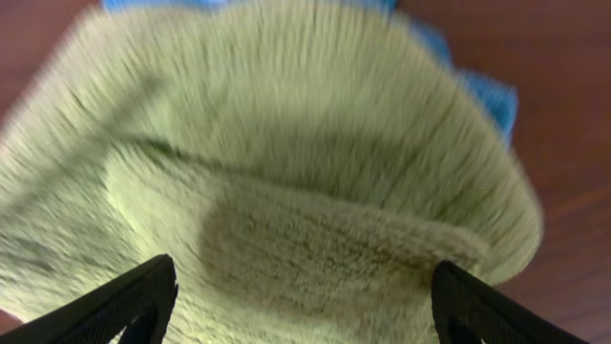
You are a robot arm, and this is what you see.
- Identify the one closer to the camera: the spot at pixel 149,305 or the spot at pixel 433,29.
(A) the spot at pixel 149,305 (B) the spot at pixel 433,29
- A
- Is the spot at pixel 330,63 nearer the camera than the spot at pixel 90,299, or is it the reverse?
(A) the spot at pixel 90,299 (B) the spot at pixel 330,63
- A
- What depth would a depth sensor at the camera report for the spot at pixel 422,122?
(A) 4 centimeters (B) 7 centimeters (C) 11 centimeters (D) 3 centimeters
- C
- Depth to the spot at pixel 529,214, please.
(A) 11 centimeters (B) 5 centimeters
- A
